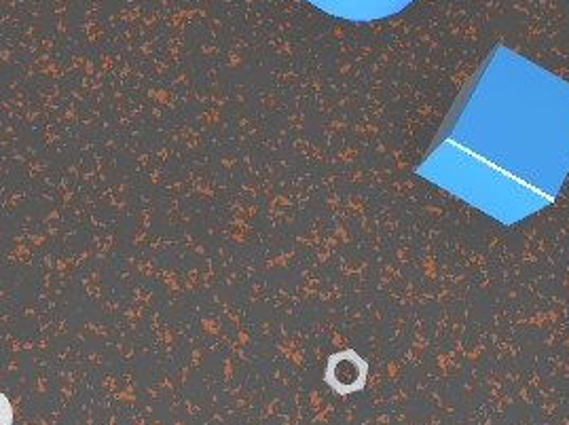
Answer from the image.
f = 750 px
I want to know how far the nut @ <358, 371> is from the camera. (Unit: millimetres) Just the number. 301
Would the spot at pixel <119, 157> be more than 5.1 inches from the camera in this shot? yes
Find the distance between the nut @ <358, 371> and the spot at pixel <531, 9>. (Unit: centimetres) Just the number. 18.8
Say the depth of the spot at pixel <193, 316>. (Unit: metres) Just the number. 0.307
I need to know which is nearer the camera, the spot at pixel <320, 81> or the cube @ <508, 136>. cube @ <508, 136>
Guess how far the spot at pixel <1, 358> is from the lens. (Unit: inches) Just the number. 11.7
